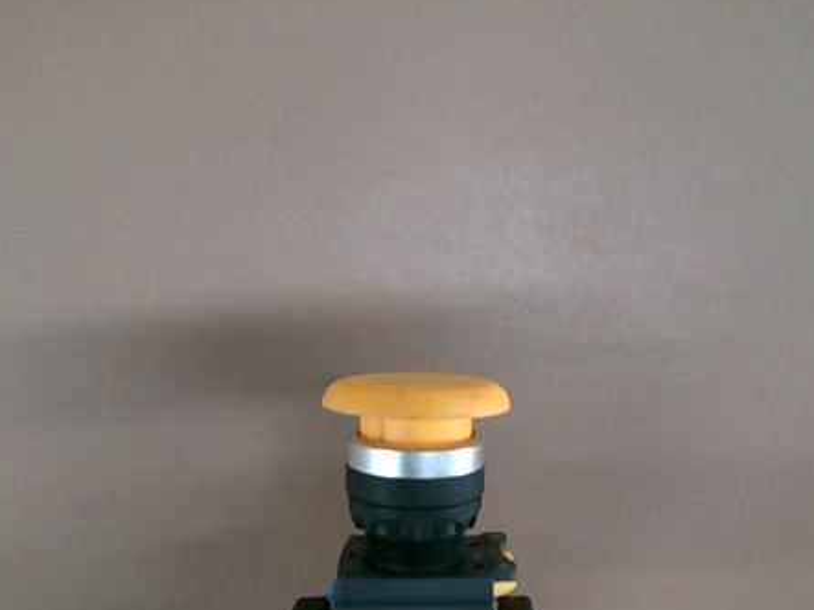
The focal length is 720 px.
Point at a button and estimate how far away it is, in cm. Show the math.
Location: (417, 400)
Endpoints: (330, 410), (507, 410)
Size in the image = 507 - 330 = 177 px
Physical size ~ 3.9 cm
Distance = focal length * physical size / size in the image = 720 * 3.9 / 177 = 15.9 cm
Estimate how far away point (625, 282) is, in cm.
24.1
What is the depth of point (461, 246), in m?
0.23
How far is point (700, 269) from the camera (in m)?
0.24
